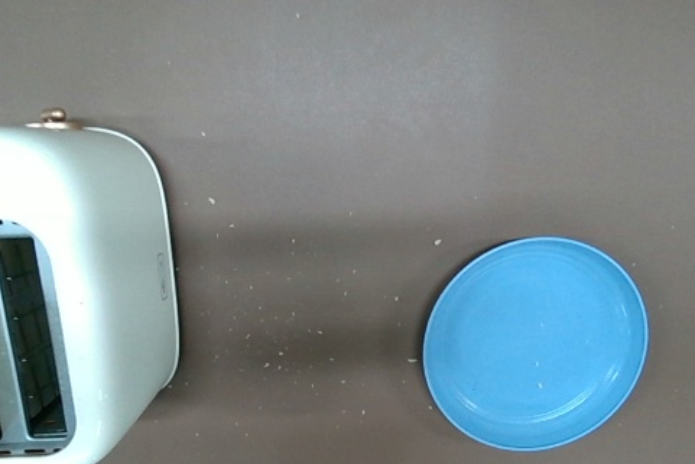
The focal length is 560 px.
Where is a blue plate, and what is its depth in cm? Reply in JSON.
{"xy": [538, 331], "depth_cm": 50.4}
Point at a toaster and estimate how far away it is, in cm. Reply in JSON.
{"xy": [49, 207], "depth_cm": 31.4}
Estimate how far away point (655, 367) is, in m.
0.52
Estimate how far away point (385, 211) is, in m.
0.48
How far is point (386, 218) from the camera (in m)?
0.48
